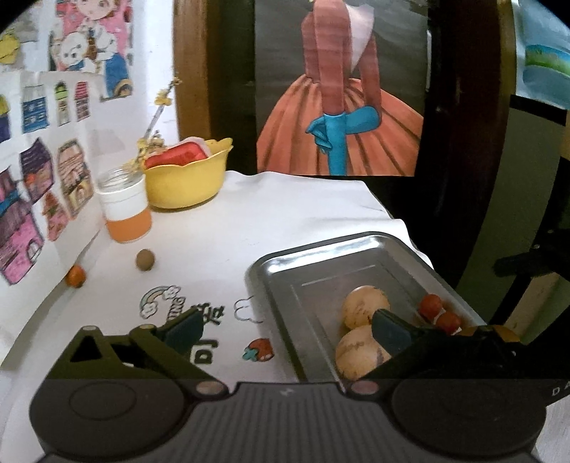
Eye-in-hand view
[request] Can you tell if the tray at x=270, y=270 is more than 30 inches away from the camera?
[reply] nope
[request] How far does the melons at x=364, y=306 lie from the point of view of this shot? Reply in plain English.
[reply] In camera coordinates, the melons at x=364, y=306 has a depth of 9 inches.
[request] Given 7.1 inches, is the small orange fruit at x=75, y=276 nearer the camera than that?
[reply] nope
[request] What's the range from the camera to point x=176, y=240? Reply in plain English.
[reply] Point x=176, y=240 lies at roughly 15 inches from the camera.
